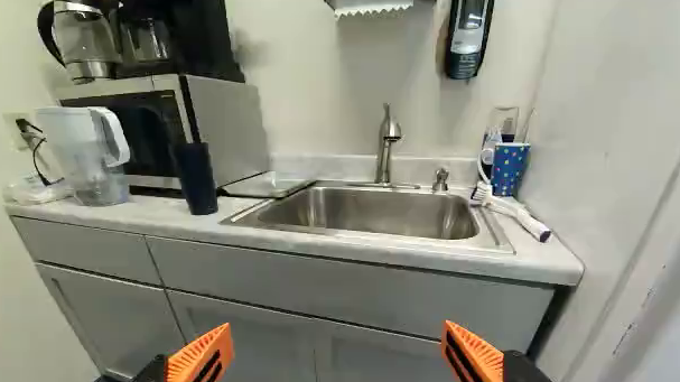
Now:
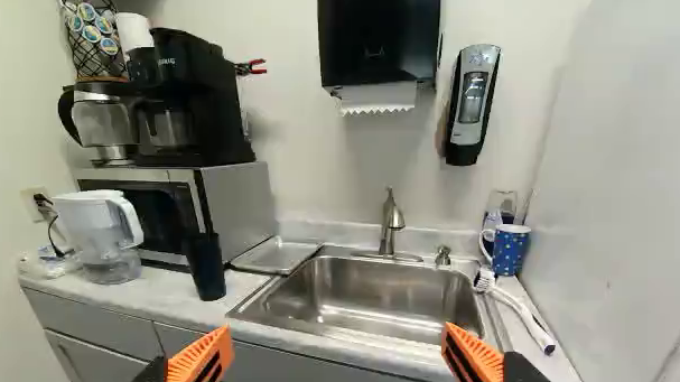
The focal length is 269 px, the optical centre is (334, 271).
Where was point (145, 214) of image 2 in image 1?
[130, 135]
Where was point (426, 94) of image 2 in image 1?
[426, 3]
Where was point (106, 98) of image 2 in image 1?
[88, 9]
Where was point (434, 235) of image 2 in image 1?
[431, 164]
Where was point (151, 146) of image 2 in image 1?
[135, 60]
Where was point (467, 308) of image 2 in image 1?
[464, 223]
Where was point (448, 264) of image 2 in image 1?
[445, 190]
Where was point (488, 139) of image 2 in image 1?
[489, 52]
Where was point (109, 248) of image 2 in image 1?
[95, 166]
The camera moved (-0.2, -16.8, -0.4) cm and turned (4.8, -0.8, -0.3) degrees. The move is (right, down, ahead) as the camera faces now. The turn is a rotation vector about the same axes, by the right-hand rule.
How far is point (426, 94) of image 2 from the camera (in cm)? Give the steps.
In image 1: (426, 3)
Lens distortion: too large to triangulate
Depth ≈ 83.9 cm
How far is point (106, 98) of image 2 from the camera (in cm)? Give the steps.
In image 1: (88, 9)
Lens distortion: too large to triangulate
Depth ≈ 81.0 cm
